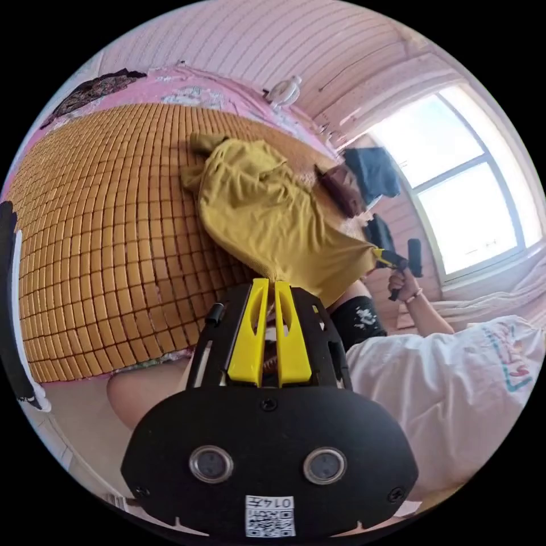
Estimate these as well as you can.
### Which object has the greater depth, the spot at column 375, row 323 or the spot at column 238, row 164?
the spot at column 375, row 323

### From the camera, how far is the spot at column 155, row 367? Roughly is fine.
20 cm

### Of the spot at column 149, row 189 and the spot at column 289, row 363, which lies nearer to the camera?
the spot at column 289, row 363

